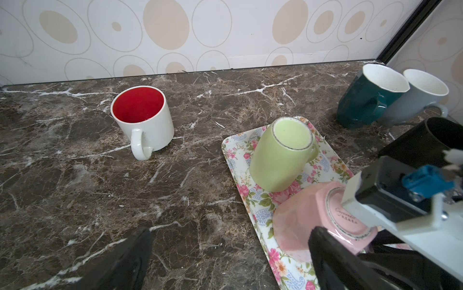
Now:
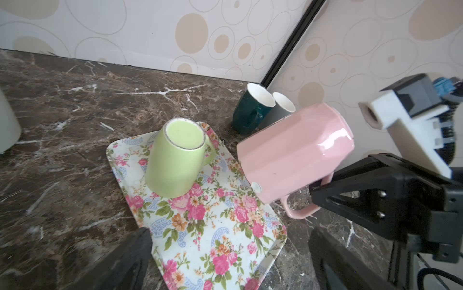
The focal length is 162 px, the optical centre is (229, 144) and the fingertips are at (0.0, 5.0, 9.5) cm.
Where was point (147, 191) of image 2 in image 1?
[251, 182]
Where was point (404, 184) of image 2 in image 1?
out of view
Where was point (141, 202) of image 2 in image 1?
[247, 191]
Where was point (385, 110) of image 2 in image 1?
out of view
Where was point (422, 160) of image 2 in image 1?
out of view
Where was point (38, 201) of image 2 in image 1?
[185, 179]
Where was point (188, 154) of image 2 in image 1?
[294, 153]
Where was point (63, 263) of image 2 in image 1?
[200, 226]
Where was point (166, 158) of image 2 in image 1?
[272, 156]
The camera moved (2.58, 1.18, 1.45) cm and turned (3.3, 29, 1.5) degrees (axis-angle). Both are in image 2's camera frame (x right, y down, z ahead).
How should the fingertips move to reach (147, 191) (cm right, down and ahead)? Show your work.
Match in image 1: (251, 182)
Lens distortion: small
Corrected for the turn = (251, 182) rotated by (-3.3, -29, -1.5) degrees = (167, 195)
Parallax in x = 167 − 147 = 20 px
Pixels from centre = 167 − 229 = -62 px
Depth = (focal length × move right − pixels from centre × move ahead) ÷ parallax = (162 × 2.58 − (-62) × 1.45) ÷ 20 = (417.96 − (-89.9)) ÷ 20 = 507.86 ÷ 20 = 25.4 cm
Right of the camera ≈ -12.9 cm
Down from the camera ≈ 6.9 cm
From the fingertips = (right, down, depth) − fingertips = (-12.9, 6.9, 25.4) − (0.0, 5.0, 9.5) = (-12.9, 1.9, 15.9) cm
Between the fingers? no
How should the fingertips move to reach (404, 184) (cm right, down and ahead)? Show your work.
Match in image 1: out of view, so can't triangulate
Depth by eye ≈ 14.9 cm
Right of the camera ≈ 16.1 cm
Down from the camera ≈ 3.5 cm
From the fingertips = (right, down, depth) − fingertips = (16.1, 3.5, 14.9) − (0.0, 5.0, 9.5) = (16.1, -1.5, 5.4) cm
Between the fingers? no
